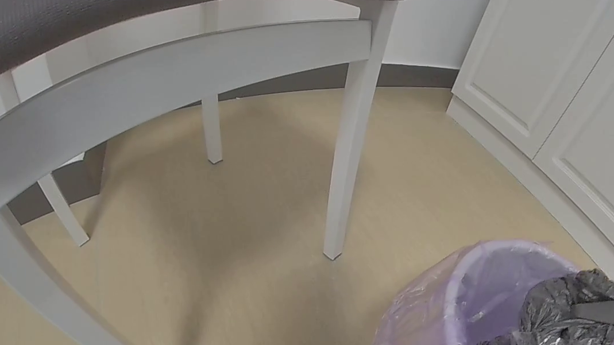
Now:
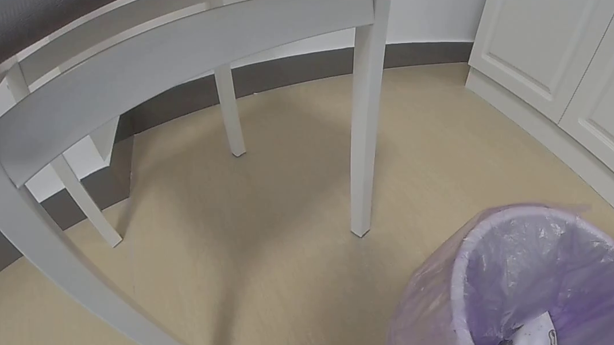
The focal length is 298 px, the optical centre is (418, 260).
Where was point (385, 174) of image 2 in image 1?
[360, 197]
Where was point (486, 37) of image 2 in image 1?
[471, 67]
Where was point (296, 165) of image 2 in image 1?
[273, 179]
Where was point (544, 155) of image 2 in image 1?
[516, 189]
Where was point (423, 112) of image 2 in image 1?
[402, 136]
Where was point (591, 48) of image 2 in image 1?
[572, 91]
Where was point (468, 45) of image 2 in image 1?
[453, 73]
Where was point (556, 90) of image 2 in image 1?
[534, 127]
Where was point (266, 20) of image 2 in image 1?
[265, 51]
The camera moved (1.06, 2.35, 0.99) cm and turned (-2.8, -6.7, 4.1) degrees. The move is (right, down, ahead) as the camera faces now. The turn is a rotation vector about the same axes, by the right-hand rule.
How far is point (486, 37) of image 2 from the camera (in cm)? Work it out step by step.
Same point in image 1: (471, 67)
Lens distortion: too large to triangulate
Estimated depth ≈ 78.6 cm
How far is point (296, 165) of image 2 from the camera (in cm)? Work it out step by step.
Same point in image 1: (273, 179)
Lens distortion: too large to triangulate
Estimated depth ≈ 59.5 cm
